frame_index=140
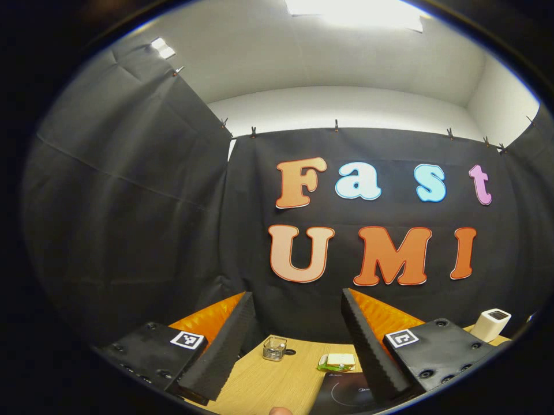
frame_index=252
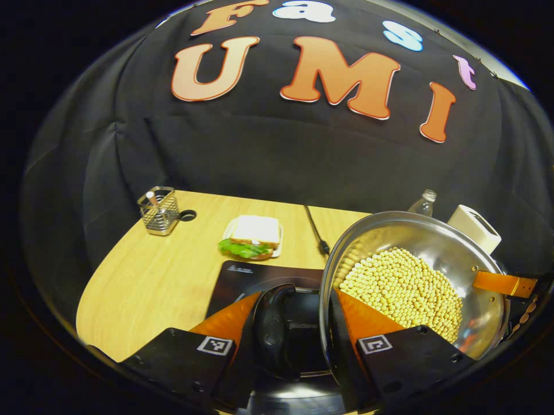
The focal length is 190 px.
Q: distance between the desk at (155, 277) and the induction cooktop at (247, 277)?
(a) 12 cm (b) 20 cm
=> b
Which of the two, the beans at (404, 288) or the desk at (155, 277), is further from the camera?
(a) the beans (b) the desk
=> b
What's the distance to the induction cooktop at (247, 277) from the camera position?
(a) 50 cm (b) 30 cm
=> b
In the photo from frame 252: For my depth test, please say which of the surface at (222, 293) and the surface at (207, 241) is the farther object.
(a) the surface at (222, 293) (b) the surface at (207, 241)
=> b
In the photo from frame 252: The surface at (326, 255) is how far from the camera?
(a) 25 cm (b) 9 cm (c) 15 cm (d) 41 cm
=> d
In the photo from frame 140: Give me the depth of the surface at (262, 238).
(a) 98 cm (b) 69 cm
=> a
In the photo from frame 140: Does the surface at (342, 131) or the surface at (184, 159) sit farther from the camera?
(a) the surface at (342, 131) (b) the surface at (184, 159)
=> a
